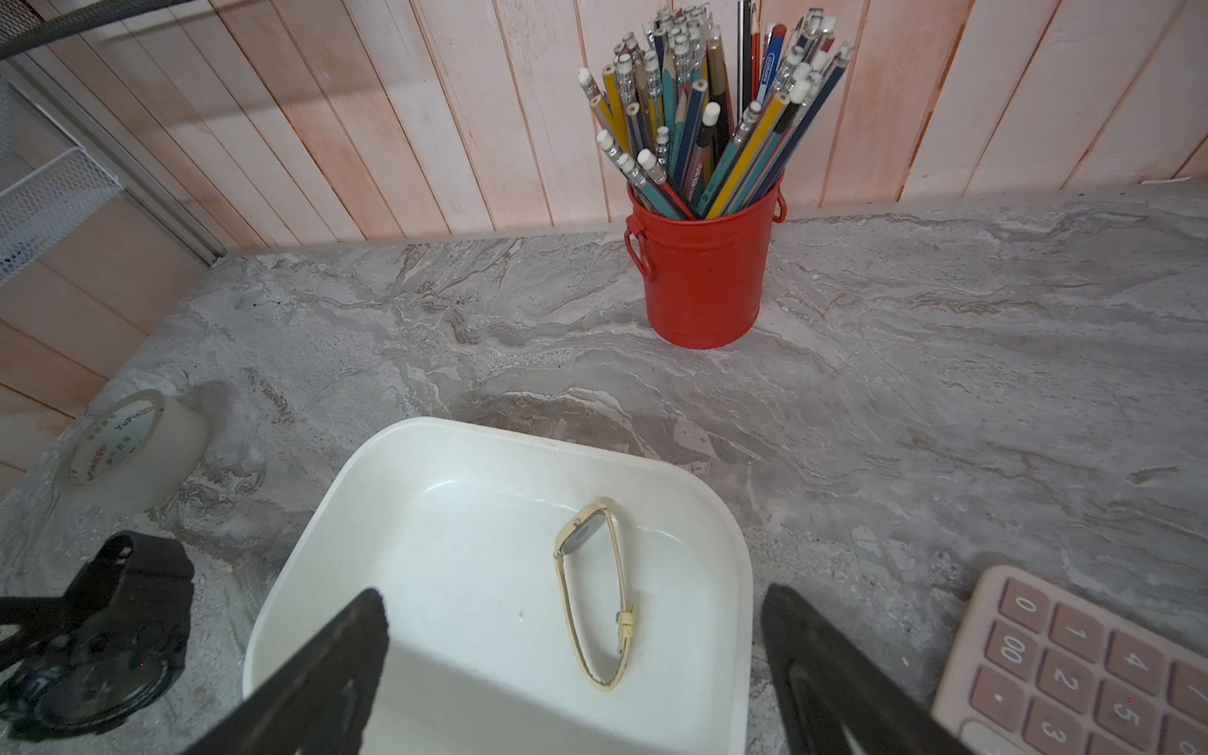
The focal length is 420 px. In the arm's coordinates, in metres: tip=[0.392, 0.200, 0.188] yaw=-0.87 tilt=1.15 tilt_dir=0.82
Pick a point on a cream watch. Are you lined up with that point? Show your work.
Cream watch: at (597, 589)
Spot straight below the gripper: (660, 683)
Offset right in the picture ≈ -0.034 m
Offset up in the picture ≈ 0.045 m
Picture right, in the arm's axes = (cos(yaw), sin(yaw)) = (cos(-0.87), sin(-0.87)) = (0.645, -0.764)
Picture up, in the arm's axes = (-sin(yaw), cos(yaw)) = (0.764, 0.645)
Move = offset right × picture right + offset up × picture up = -0.034 × (0.645, -0.764) + 0.045 × (0.764, 0.645) = (0.012, 0.055) m
Target = tip + move = (0.392, 0.200) + (0.012, 0.055) = (0.404, 0.255) m
Length of the move = √(0.012² + 0.055²) = 0.056 m
Lined up (within 0.02 m)? 0.056 ≥ 0.02, so no
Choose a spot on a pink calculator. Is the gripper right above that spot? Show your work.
Pink calculator: at (1078, 660)
Spot straight below the gripper: (660, 683)
Offset right in the picture ≈ 0.183 m
Offset up in the picture ≈ 0.006 m
Picture right, in the arm's axes = (cos(yaw), sin(yaw)) = (cos(-0.87), sin(-0.87)) = (0.645, -0.764)
Picture up, in the arm's axes = (-sin(yaw), cos(yaw)) = (0.764, 0.645)
Move = offset right × picture right + offset up × picture up = 0.183 × (0.645, -0.764) + 0.006 × (0.764, 0.645) = (0.123, -0.136) m
Target = tip + move = (0.392, 0.200) + (0.123, -0.136) = (0.515, 0.064) m
Length of the move = √(0.123² + (-0.136)²) = 0.183 m
Lined up (within 0.02 m)? 0.183 ≥ 0.02, so no
